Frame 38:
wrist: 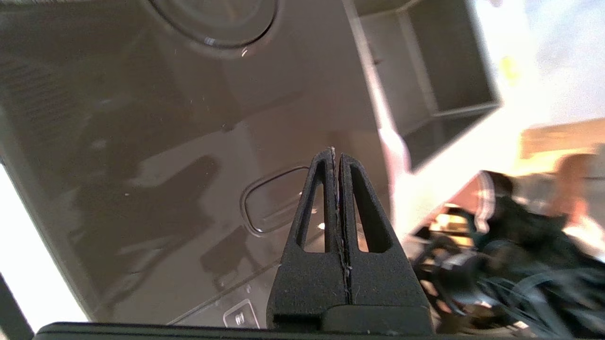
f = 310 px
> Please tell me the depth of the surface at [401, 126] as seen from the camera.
88.4cm.
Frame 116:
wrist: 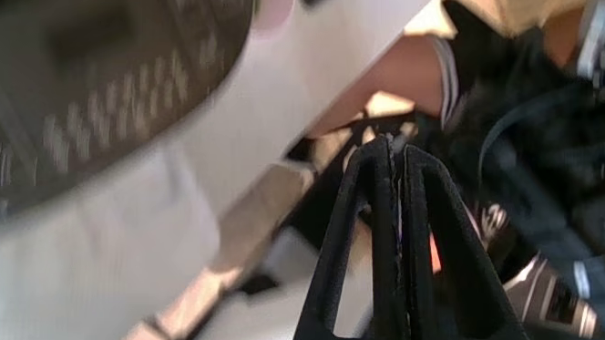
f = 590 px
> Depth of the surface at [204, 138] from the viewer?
54.7cm.
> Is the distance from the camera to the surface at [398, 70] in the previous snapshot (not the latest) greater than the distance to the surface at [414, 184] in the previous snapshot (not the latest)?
Yes.
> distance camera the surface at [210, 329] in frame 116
51.5cm.
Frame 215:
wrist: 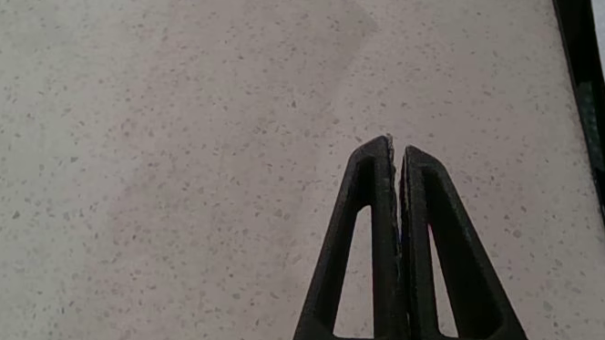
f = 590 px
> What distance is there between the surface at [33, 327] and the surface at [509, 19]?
35.9cm.
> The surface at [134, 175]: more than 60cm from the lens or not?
No.
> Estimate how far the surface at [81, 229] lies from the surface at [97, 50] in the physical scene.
15.1cm.
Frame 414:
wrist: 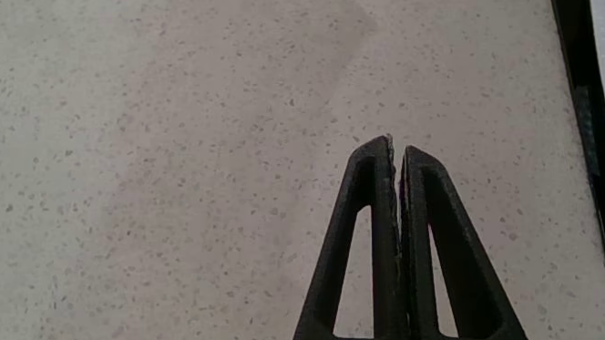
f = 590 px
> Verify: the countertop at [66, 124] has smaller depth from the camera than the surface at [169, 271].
No.
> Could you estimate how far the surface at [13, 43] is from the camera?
44.8cm.
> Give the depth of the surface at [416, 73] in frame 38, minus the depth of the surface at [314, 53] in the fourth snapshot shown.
55.2cm.
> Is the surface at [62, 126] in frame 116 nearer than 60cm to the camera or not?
Yes.
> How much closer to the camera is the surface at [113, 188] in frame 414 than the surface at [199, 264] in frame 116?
16.6cm.
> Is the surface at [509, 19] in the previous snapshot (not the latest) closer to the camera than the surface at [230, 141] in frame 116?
Yes.
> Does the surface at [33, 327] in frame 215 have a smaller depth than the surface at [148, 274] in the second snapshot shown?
Yes.
